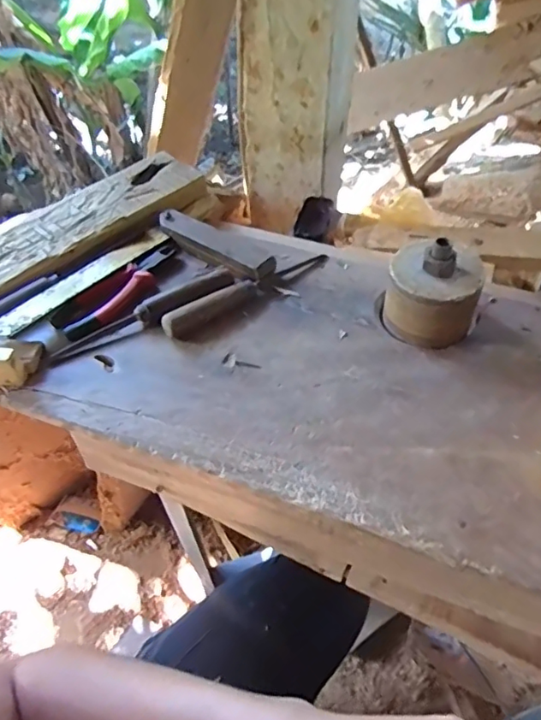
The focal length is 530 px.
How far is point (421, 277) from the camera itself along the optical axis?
573 mm

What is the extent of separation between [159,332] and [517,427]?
409 mm

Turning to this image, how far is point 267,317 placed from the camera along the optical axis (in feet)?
2.14

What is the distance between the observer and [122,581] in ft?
3.94

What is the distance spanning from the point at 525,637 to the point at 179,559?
0.89m

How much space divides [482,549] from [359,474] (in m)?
0.12

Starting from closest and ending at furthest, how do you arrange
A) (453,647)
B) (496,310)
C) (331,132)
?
(496,310) → (453,647) → (331,132)

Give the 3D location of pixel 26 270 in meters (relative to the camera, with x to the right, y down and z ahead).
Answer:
(-0.315, -0.116, 0.688)

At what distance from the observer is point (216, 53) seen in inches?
39.59

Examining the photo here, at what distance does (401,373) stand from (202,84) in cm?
76.6

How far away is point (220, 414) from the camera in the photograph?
565mm

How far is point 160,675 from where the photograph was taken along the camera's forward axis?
0.37m

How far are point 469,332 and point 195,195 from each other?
0.45 metres

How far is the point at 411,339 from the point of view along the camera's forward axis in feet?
2.02

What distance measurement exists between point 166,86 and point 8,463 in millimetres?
840

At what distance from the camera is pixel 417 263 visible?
583 millimetres

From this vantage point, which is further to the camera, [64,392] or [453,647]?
[453,647]

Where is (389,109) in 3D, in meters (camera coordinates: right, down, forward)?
(0.413, -0.869, 1.841)

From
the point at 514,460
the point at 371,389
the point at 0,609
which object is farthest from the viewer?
the point at 0,609

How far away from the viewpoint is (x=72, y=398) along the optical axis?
596 mm

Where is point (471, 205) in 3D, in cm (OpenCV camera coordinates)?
(77.7, -59.8, 206.0)

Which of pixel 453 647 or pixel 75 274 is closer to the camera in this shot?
pixel 75 274
